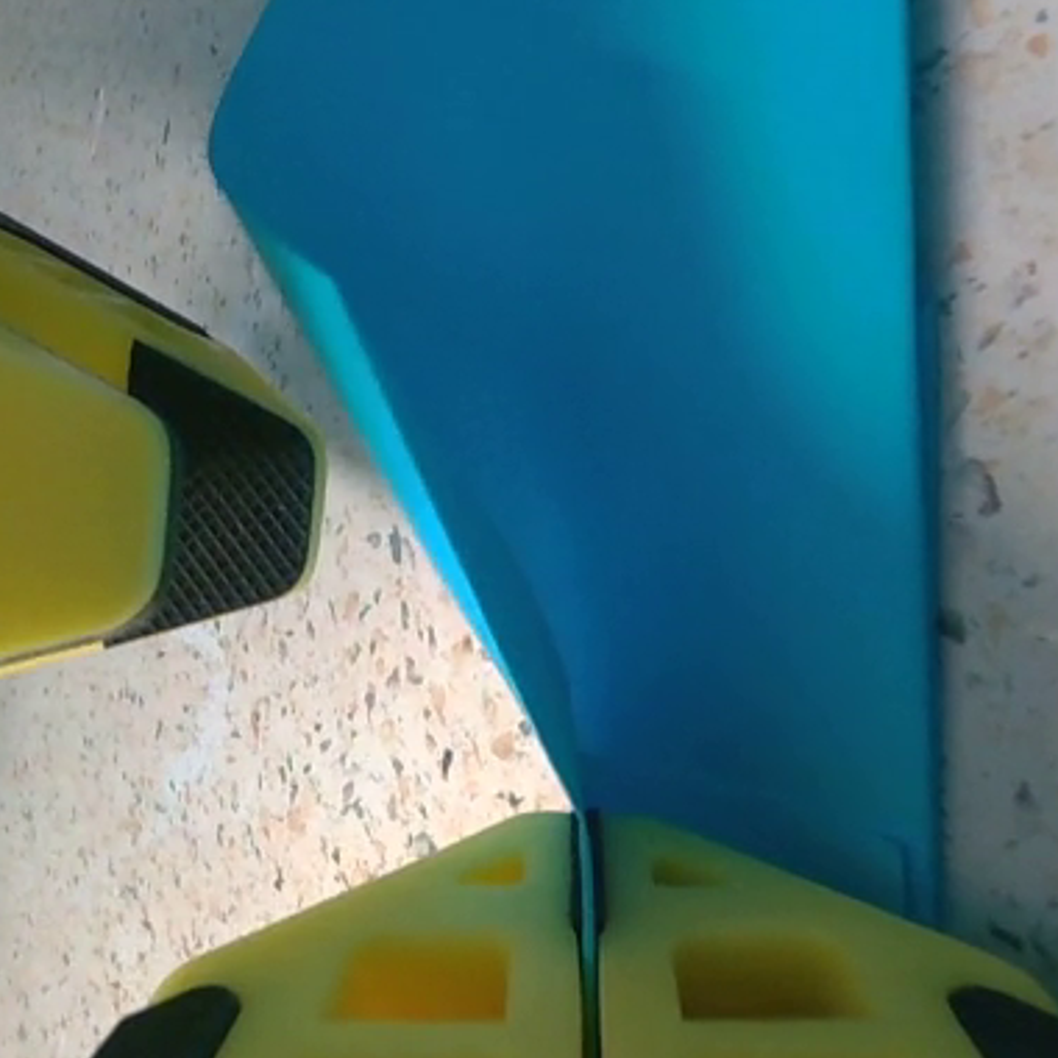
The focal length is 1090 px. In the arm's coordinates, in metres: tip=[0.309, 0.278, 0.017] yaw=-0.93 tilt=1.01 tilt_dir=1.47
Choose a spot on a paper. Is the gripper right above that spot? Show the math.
Paper: pixel (683, 290)
Where the gripper would land: (685, 854)
Error right in the picture ≈ 0.004 m
Error up in the picture ≈ 0.052 m
Picture right, in the arm's axes = (cos(yaw), sin(yaw)) = (cos(-0.93), sin(-0.93)) = (0.598, -0.802)
Picture up, in the arm's axes = (-sin(yaw), cos(yaw)) = (0.802, 0.598)
Move = error right * picture right + error up * picture up = 0.004 * (0.598, -0.802) + 0.052 * (0.802, 0.598) = (0.044, 0.028) m
New position = tip + move = (0.309, 0.278) + (0.044, 0.028) = (0.353, 0.306) m
Distance to move = sqrt(0.044^2 + 0.028^2) = 0.052 m
Lined up (within 0.02 m)? 0.052 >= 0.02, so no
